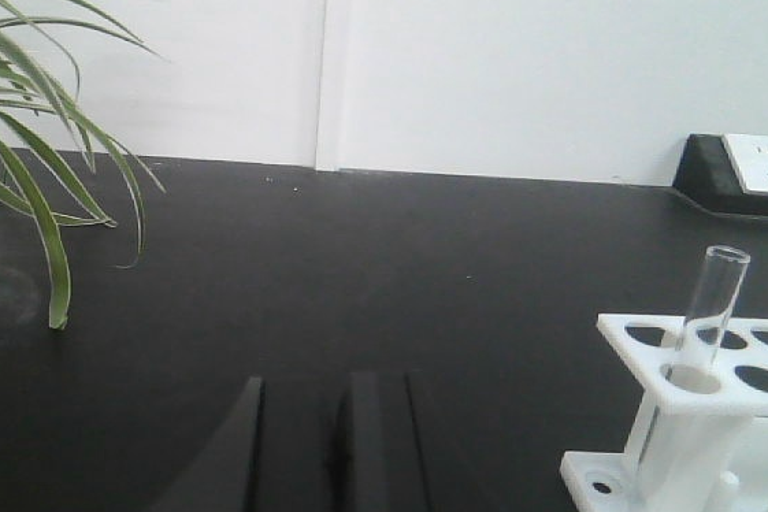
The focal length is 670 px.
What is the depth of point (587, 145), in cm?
82.0
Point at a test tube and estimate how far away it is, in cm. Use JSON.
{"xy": [724, 264], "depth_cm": 26.7}
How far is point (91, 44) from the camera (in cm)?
73.5
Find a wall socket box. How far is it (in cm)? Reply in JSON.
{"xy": [754, 155], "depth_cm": 79.3}
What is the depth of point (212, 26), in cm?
73.5
